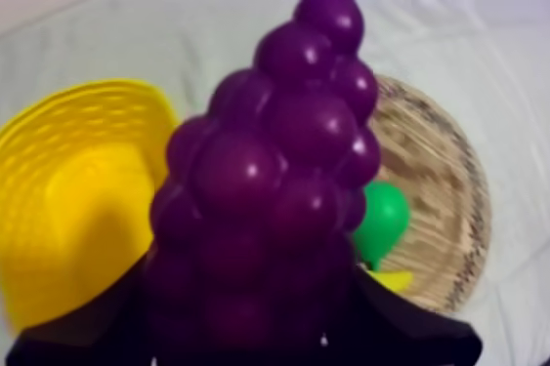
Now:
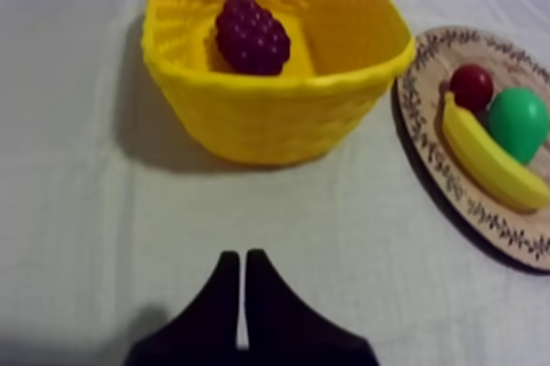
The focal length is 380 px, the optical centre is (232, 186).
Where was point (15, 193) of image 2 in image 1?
out of view
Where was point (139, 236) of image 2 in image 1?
out of view
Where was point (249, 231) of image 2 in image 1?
out of view
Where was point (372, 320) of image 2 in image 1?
out of view
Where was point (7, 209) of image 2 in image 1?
out of view
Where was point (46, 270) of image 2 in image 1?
out of view
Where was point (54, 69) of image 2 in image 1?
out of view
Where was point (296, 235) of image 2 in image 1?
out of view
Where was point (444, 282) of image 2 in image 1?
out of view
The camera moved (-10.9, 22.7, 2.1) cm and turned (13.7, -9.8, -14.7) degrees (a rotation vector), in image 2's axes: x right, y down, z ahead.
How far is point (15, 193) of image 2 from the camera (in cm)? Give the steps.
Same point in image 1: out of view, so can't triangulate
Depth: about 29.9 cm
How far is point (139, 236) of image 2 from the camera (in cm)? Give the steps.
Same point in image 1: out of view, so can't triangulate
Depth: about 28.3 cm
